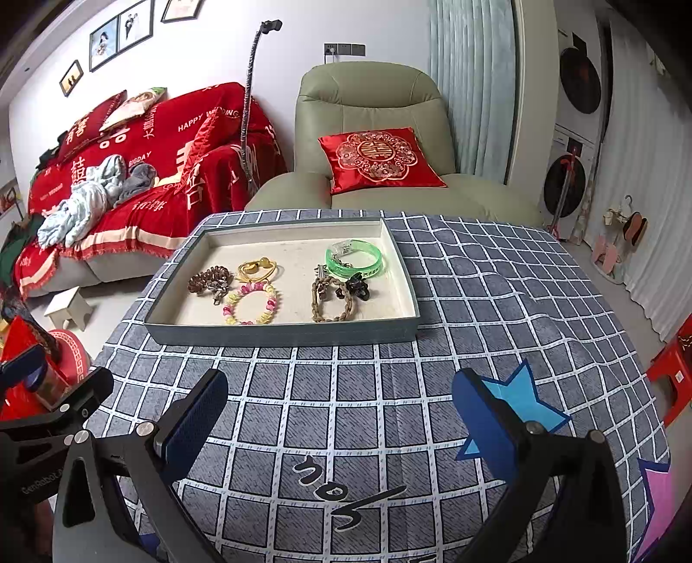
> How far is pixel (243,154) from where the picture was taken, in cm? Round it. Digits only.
77
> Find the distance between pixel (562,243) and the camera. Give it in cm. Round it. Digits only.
150
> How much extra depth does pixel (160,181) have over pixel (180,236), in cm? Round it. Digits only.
28
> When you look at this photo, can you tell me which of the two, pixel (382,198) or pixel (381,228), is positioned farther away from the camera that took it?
pixel (382,198)
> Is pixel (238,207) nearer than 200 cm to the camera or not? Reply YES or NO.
YES
